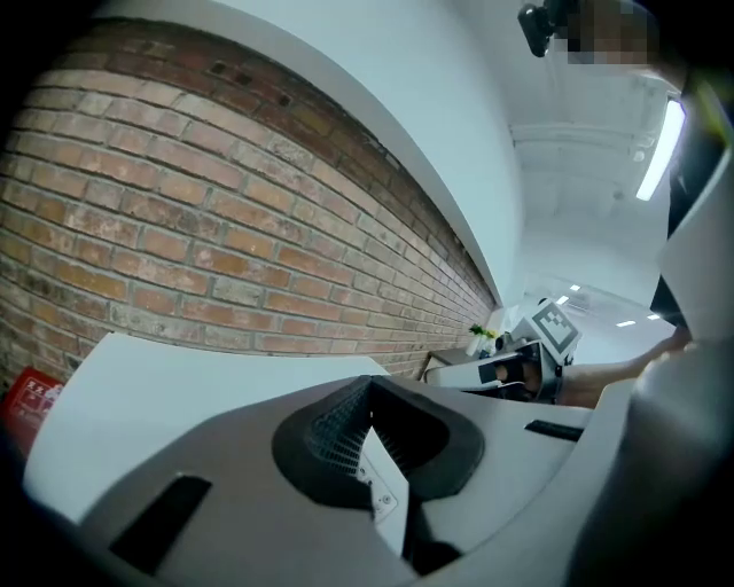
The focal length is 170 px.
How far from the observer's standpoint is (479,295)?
1.538 m

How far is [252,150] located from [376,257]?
452 millimetres

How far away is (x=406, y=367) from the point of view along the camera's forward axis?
93.8cm

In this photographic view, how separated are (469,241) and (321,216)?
0.758 m

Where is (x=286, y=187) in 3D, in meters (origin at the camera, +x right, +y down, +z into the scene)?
(-0.189, -0.244, 0.340)

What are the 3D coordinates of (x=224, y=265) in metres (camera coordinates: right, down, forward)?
(-0.309, -0.060, 0.306)

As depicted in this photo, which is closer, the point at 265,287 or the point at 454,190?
the point at 265,287

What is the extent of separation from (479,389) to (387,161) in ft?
2.048

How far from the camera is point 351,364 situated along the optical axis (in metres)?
0.571

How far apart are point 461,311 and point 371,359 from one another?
3.195ft

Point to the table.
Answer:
(150,390)

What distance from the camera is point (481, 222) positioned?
29.86 inches

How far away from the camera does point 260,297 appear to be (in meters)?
0.375

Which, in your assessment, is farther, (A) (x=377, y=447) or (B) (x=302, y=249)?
(B) (x=302, y=249)

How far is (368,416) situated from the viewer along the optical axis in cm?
9.9

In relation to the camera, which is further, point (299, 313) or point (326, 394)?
point (299, 313)

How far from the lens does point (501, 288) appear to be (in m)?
1.609

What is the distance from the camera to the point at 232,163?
25.0 centimetres
